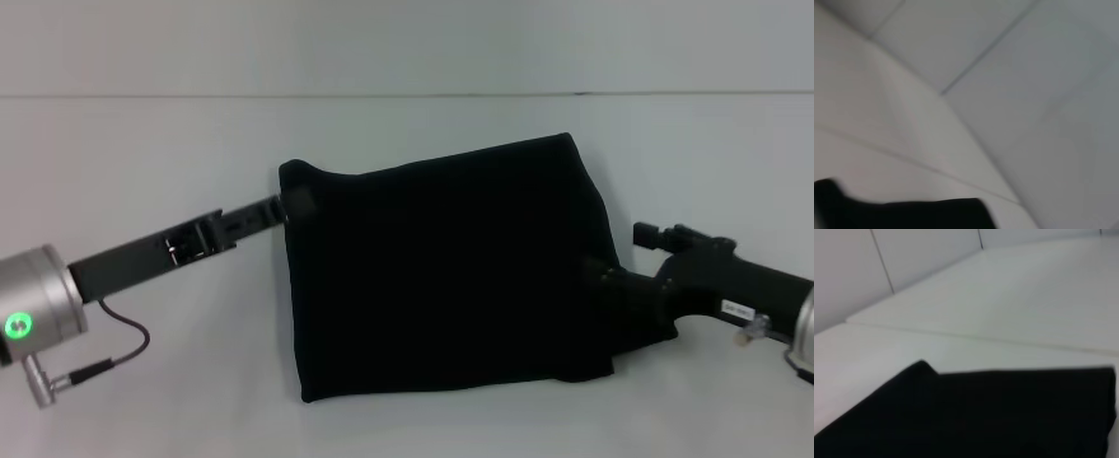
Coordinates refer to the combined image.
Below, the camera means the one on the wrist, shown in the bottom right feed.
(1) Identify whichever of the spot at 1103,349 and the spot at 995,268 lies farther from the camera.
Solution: The spot at 995,268
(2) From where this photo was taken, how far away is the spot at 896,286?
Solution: 94.4 cm
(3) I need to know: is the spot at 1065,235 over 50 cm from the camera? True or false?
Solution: True
